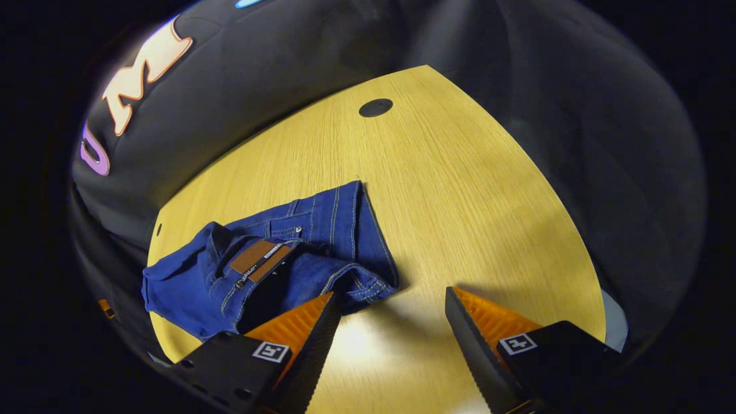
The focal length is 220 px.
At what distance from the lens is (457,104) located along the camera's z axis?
260mm

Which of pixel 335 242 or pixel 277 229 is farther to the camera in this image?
pixel 277 229

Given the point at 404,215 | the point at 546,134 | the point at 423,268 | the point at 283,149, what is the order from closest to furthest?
the point at 423,268
the point at 404,215
the point at 283,149
the point at 546,134

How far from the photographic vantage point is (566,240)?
0.406 feet

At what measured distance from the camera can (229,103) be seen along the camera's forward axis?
13.45 inches

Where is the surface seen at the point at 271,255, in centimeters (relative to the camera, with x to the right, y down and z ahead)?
(-8.9, 5.0, 17.9)

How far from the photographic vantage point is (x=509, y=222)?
157mm

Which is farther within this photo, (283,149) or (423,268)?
(283,149)

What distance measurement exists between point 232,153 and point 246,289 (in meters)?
0.444

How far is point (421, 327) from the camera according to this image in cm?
14.3

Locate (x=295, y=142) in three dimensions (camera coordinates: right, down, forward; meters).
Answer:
(-0.131, -0.129, 0.352)

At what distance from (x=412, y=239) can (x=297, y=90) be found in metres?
0.412

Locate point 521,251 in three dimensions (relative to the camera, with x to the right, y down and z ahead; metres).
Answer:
(0.124, 0.042, 0.140)

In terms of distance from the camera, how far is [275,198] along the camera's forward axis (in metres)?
0.290

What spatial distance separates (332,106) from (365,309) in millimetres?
395

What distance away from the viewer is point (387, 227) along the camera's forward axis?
7.97 inches

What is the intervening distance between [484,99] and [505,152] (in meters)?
0.438

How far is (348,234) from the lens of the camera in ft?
0.683

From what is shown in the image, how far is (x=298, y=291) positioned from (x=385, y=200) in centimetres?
13.0

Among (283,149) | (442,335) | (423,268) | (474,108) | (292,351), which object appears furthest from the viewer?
(283,149)

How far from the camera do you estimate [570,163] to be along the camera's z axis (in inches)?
15.08

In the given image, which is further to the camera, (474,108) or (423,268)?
(474,108)

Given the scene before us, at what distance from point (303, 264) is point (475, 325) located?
5.61 inches
